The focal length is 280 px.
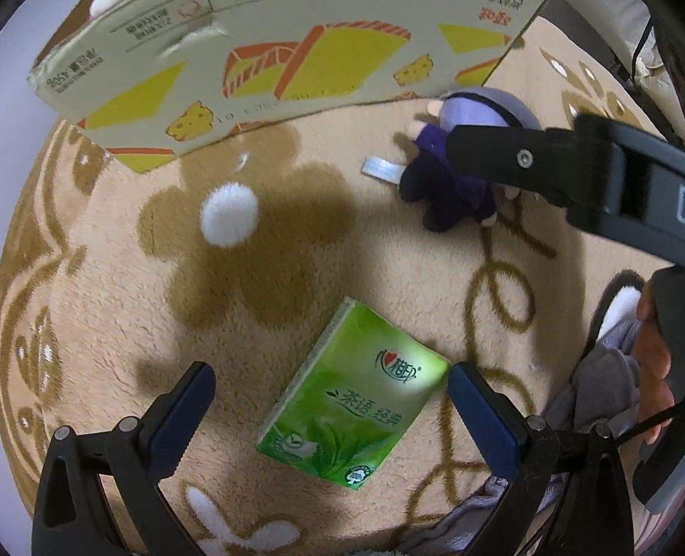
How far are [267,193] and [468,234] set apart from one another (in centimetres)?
11.1

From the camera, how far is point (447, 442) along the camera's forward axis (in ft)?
0.42

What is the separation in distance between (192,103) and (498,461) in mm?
186

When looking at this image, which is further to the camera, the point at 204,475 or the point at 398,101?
the point at 398,101

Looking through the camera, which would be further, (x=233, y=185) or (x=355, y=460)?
(x=233, y=185)

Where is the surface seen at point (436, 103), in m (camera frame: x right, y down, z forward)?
(0.055, -0.100, 0.130)

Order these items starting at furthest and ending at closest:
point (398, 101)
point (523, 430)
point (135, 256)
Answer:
point (398, 101), point (135, 256), point (523, 430)

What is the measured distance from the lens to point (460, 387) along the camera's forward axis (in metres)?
0.10

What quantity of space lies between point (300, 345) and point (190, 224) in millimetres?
85

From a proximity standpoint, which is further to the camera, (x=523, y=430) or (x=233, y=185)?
(x=233, y=185)

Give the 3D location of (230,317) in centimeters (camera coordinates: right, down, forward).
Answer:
(-5.4, 1.9, 12.6)

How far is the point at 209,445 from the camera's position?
11.4 cm

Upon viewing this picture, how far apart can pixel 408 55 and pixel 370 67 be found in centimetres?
2.3

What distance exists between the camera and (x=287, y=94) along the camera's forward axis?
0.12 m

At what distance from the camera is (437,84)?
0.14 m

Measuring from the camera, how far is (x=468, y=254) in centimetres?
14.3

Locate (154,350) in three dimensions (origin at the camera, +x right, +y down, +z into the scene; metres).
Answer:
(-0.097, 0.037, 0.117)

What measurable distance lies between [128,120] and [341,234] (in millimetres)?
124

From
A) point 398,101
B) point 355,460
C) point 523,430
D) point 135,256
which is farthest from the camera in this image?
point 398,101

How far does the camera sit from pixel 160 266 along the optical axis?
0.408 feet

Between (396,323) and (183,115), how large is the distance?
150 mm

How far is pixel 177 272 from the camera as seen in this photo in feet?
0.41

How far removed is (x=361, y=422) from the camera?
3.82 inches
